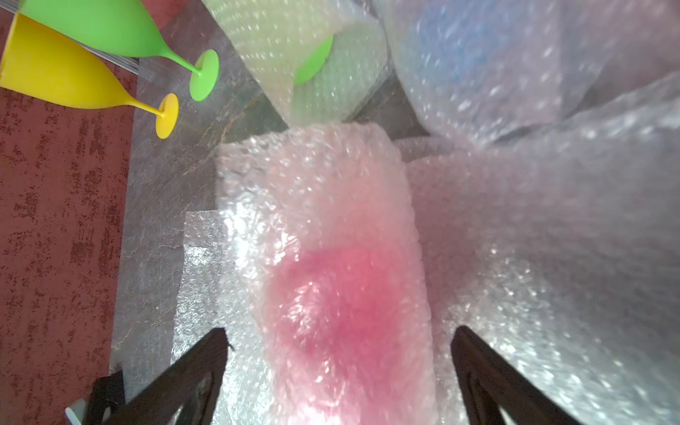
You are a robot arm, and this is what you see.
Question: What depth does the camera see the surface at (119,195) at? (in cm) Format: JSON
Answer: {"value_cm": 52.6}

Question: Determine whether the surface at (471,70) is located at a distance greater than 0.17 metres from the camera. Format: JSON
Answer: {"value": false}

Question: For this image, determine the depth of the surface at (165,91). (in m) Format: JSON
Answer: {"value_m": 0.429}

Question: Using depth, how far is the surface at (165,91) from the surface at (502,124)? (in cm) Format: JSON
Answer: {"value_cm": 52.8}

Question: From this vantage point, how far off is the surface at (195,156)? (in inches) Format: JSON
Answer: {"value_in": 13.7}

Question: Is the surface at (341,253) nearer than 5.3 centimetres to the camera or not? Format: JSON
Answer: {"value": false}

